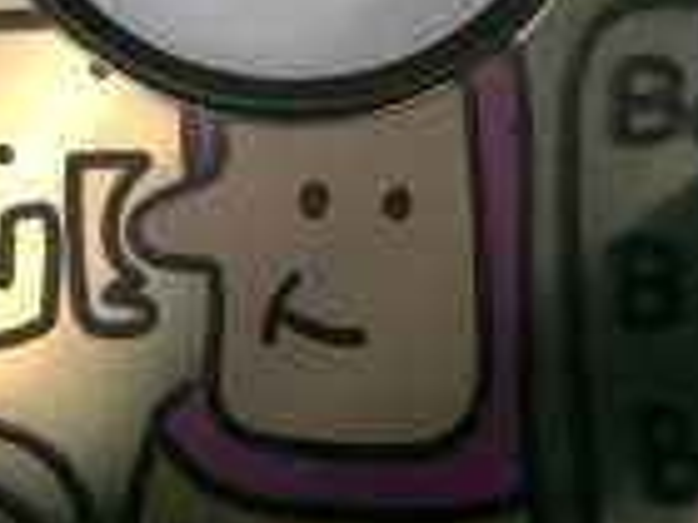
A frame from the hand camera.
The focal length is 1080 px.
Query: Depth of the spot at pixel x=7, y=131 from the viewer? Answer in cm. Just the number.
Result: 7.9
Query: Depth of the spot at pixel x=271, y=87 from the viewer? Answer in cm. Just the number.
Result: 8.1
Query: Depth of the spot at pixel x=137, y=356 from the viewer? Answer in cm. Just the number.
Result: 7.8
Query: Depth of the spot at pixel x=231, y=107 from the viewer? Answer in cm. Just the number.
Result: 8.0
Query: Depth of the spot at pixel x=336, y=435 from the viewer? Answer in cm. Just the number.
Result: 8.0
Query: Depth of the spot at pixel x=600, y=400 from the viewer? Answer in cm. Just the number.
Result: 8.3
